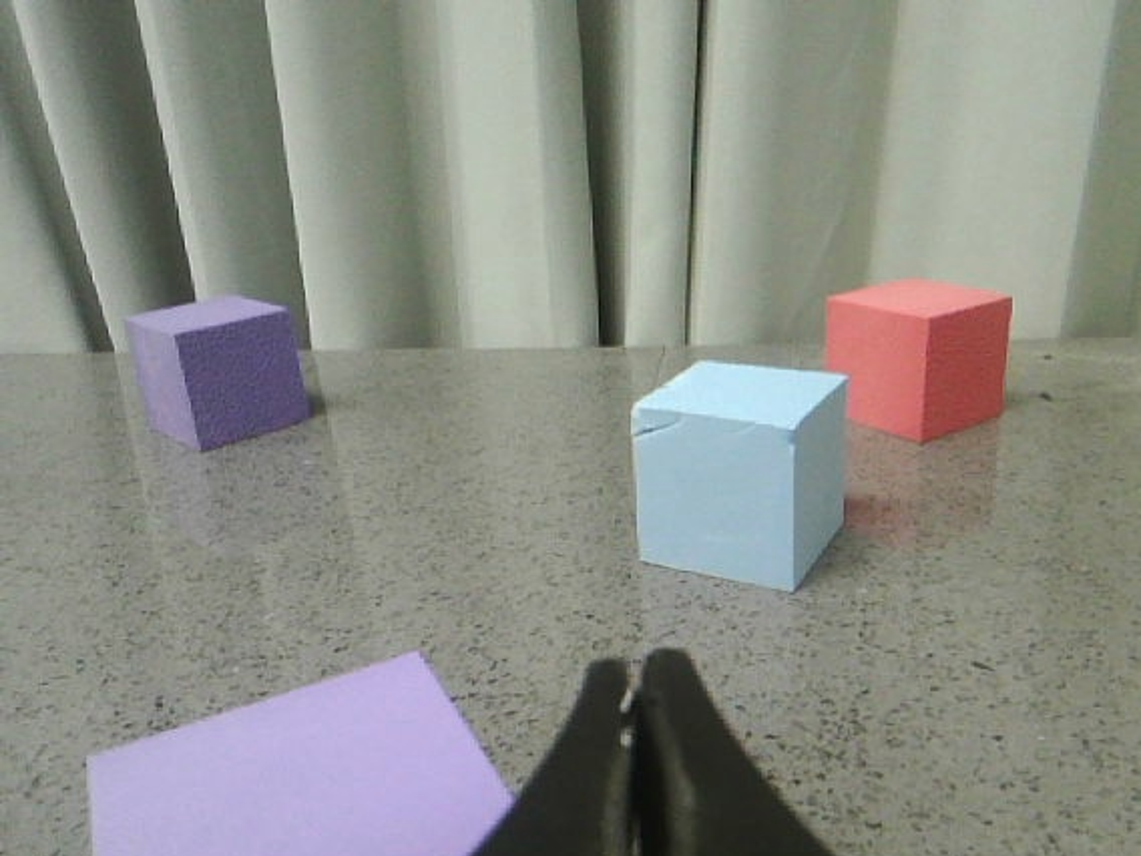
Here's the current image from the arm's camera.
**Question:** width of the red cube at pixel (919, 356)? In centimeters, please. Leave out the unit.
**Answer:** 8.4

**Question:** What distance is the light purple cube at pixel (284, 806) from the camera at? In centimeters, please. Leave out the unit.
**Answer:** 16.2

**Question:** Estimate how far from the lens the red cube at pixel (919, 356) is. In centimeters, please. Leave out the unit.
**Answer:** 44.7

